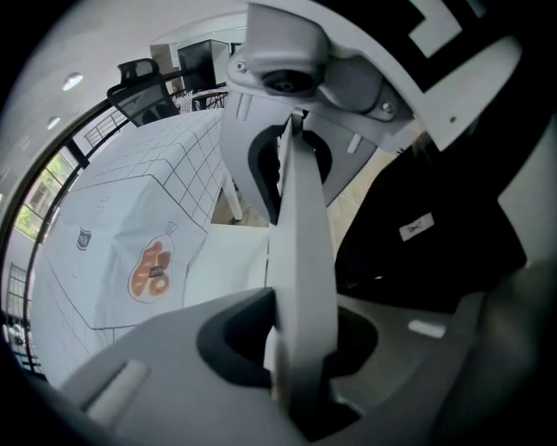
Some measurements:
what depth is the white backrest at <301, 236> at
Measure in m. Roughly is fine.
0.07 meters
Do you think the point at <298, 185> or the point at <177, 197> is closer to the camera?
The point at <298, 185>
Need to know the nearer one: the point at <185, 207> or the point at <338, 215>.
The point at <185, 207>
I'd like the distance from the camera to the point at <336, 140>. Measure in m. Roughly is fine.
0.07 meters
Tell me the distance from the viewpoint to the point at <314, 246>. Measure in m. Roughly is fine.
0.07 meters
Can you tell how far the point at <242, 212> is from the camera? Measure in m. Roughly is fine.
1.01 meters
